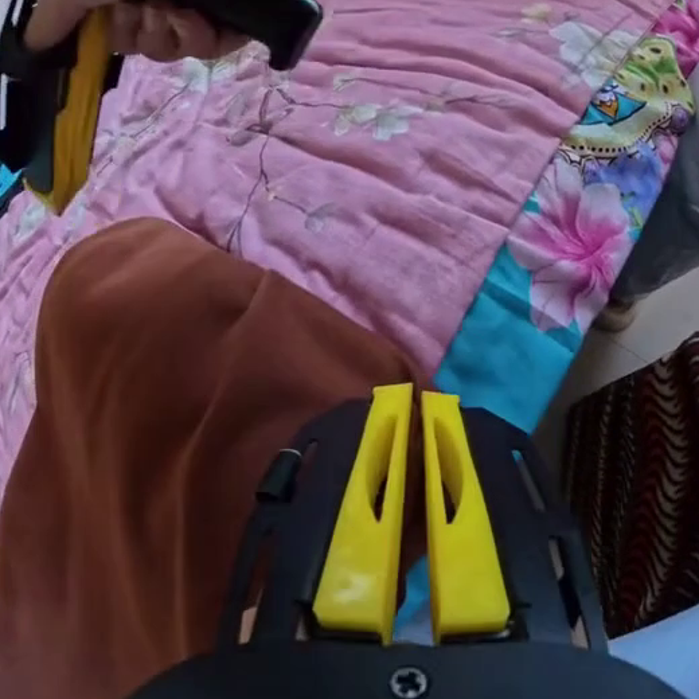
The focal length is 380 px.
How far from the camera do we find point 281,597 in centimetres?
6.1

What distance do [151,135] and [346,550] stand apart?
512 mm

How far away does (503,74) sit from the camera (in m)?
0.238

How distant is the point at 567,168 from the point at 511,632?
0.907 ft

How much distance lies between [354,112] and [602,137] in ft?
0.639

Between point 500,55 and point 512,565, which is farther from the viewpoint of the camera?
point 500,55

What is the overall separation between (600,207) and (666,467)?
0.226 meters

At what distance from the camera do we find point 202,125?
35.8cm

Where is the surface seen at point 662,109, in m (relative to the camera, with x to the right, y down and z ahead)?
(0.266, -0.231, 0.227)

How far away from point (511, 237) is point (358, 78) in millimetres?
208

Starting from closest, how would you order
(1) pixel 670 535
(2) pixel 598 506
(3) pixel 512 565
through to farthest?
(3) pixel 512 565 < (1) pixel 670 535 < (2) pixel 598 506

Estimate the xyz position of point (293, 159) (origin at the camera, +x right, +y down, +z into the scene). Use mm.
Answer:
(-48, -148, 280)

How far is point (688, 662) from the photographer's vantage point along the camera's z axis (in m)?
0.099

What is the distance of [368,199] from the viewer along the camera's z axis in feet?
0.789

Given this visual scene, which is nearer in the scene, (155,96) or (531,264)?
(531,264)

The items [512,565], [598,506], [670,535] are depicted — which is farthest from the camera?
[598,506]

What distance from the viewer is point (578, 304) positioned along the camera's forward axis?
0.227 metres

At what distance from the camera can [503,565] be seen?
6.2 cm

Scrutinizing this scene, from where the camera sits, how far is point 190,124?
1.217 ft

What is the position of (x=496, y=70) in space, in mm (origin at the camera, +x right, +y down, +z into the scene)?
(104, -225, 240)

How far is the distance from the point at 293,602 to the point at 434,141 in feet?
0.880

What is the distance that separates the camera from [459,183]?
0.739ft

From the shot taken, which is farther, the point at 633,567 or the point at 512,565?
the point at 633,567
